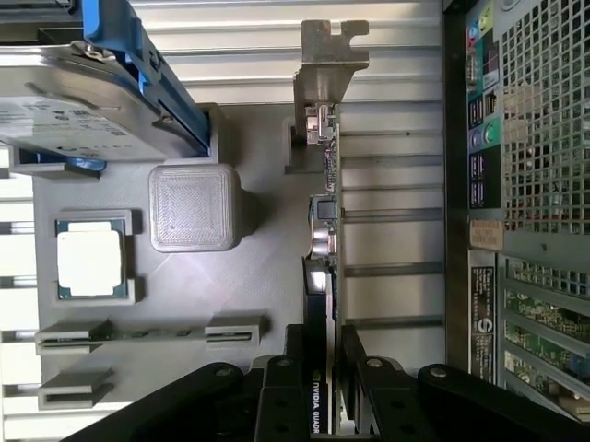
1. Which is closest to the camera between the point at (4, 56) and the RAM stick at (148, 334)?
the point at (4, 56)
2. Which is closest to the camera between the point at (543, 307) and the processor chip at (88, 261)?
the point at (543, 307)
3. Which is closest to the camera between the gpu at (324, 212) and the silver bracket at (332, 56)?
the silver bracket
4. Camera distance of the point at (381, 123)?
approx. 26.2cm
5. What's the as-the-crow-flies distance from the gpu at (324, 212) to the silver bracket at (332, 56)?
approx. 6.1cm
